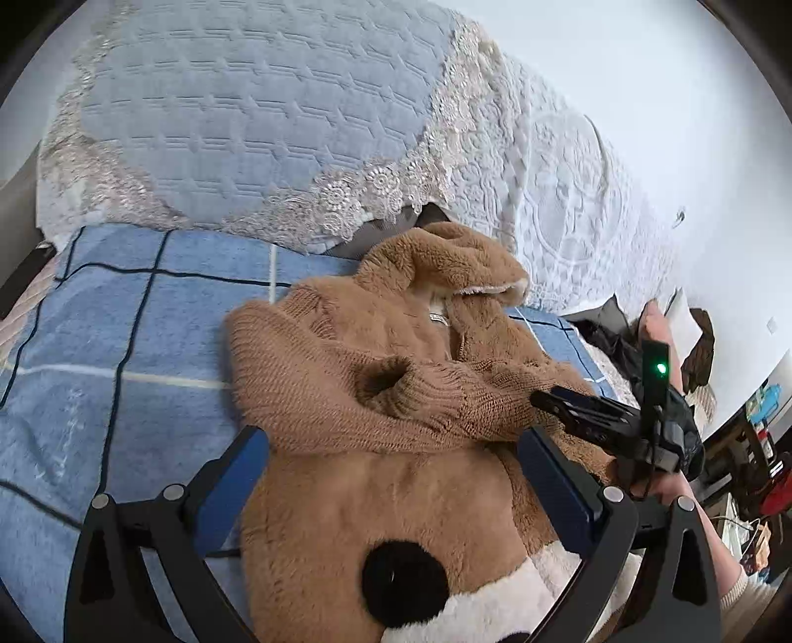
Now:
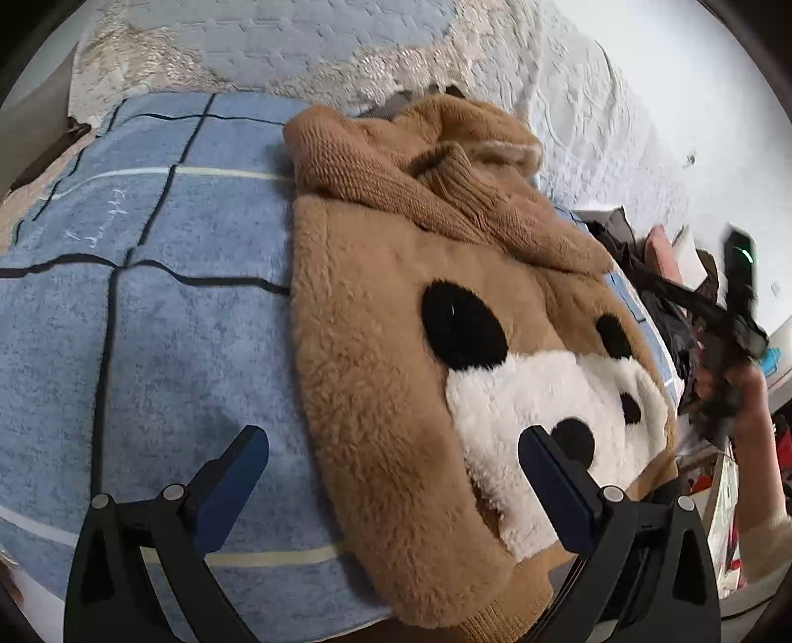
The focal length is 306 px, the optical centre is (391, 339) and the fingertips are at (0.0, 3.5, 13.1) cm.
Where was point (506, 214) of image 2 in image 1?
[476, 418]
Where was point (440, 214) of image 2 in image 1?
[397, 440]
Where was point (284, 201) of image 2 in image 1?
[231, 426]
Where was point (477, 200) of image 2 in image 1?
[442, 413]
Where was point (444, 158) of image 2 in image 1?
[400, 376]
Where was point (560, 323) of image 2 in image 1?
[526, 514]
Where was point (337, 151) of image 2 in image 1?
[273, 395]
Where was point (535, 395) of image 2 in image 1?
[471, 630]
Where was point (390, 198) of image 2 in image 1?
[338, 443]
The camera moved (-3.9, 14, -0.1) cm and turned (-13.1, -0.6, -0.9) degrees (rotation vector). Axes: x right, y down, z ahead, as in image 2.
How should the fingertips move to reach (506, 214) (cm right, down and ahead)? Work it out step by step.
Same point in image 1: (476, 418)
Lens distortion: too large to triangulate
Depth ~ 28.6 cm
Right of the camera ~ 12.1 cm
Down from the camera ~ -13.0 cm
From the fingertips = (right, down, depth) - fingertips = (12.1, -13.0, 28.6) - (0.0, 3.5, 13.1) = (12.1, -16.5, 15.5) cm
Between the fingers? no
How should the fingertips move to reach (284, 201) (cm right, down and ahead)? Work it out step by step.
Same point in image 1: (231, 426)
Lens distortion: too large to triangulate
Depth ~ 23.8 cm
Right of the camera ~ -9.4 cm
Down from the camera ~ -12.2 cm
From the fingertips = (right, down, depth) - fingertips = (-9.4, -12.2, 23.8) - (0.0, 3.5, 13.1) = (-9.4, -15.7, 10.7) cm
Between the fingers? no
